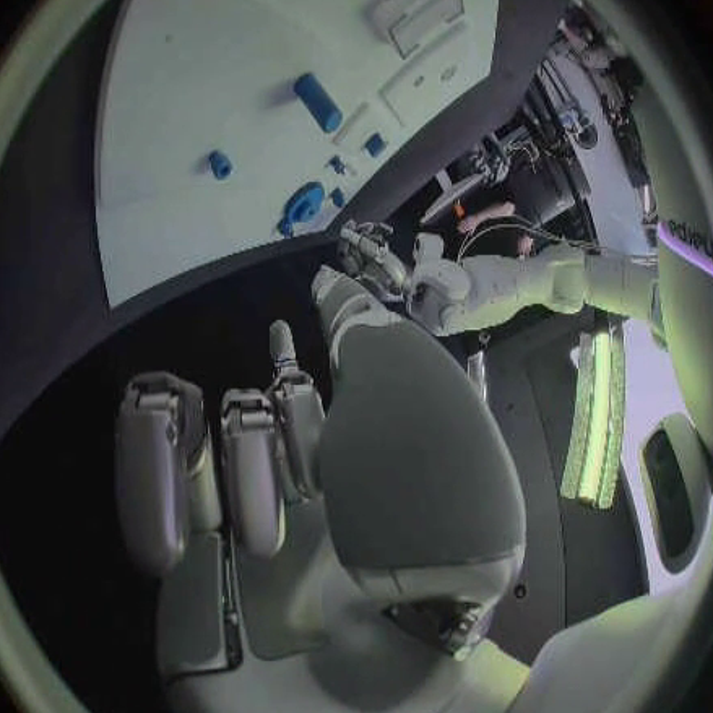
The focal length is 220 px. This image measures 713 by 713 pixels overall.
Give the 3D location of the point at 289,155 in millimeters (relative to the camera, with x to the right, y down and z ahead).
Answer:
(-62, -158, 174)

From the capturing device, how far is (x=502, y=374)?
1978mm

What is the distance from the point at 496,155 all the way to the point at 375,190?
119.2 cm

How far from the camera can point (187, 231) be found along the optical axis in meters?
0.153

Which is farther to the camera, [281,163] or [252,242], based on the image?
[252,242]

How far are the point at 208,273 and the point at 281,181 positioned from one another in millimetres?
140

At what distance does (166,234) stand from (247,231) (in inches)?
4.62

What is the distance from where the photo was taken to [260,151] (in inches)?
5.57

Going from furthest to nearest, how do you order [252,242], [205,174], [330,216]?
[330,216] > [252,242] > [205,174]

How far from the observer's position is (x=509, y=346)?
2127 mm

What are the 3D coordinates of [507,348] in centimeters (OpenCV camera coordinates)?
(169.2, -8.8, 213.6)

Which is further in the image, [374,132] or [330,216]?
[330,216]

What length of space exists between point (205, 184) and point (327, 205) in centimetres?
25.0

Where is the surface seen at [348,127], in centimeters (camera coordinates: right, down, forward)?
(-0.5, -19.7, 18.8)

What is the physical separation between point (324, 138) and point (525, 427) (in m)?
2.006

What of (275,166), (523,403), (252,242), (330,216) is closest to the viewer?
(275,166)

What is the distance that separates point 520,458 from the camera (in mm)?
1332

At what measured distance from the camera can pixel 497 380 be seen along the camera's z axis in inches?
77.88

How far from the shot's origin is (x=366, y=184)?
367mm

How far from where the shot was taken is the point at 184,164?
0.095m

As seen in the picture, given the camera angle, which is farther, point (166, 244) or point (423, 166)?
point (423, 166)

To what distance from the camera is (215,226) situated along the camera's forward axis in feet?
0.595

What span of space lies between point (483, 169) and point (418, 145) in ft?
4.554
